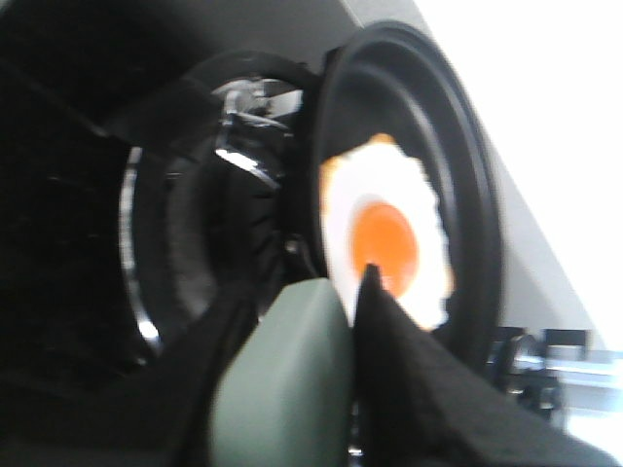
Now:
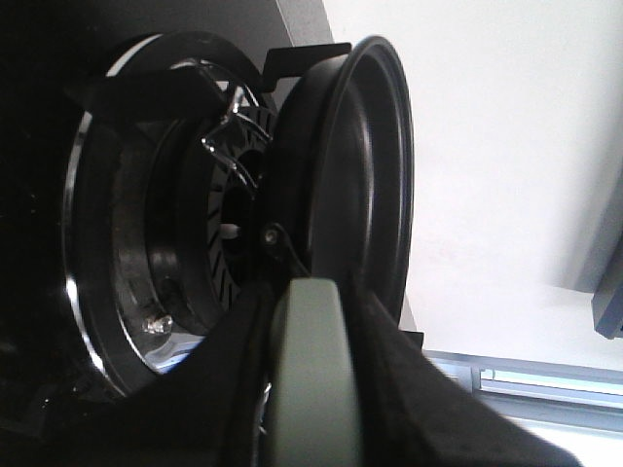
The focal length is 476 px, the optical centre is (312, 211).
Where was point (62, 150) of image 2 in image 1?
[119, 179]
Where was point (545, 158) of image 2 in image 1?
out of view
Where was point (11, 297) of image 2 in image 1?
[82, 310]
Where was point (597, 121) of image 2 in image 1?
out of view
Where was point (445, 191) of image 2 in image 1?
[596, 167]
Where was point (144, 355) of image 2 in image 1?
hidden
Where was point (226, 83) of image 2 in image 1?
[279, 94]
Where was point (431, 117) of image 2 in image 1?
[557, 85]
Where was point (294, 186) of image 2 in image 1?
[304, 181]
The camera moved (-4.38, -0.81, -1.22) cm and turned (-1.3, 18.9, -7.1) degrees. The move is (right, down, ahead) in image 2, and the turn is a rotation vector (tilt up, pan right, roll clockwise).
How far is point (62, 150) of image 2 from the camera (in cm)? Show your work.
Match in image 1: (119, 179)
Lens distortion: small
With the camera's turn undone = (119, 179) rotated by (1.3, -18.9, 7.1) degrees = (-94, 119)
Shift in x = -94 - 62 = -156 px
Pixels from centre = -94 - 312 = -406 px
Depth = (focal length · move right - pixels from centre · move ahead) / shift = (476 · (-4.38) - (-406) · (-1.22)) / (-156) = (-2084.88 - 495.32) / (-156) = -2580.2 / (-156) = 16.5 cm
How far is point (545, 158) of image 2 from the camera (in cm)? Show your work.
Match in image 1: out of view, so can't triangulate
Depth ≈ 53.6 cm
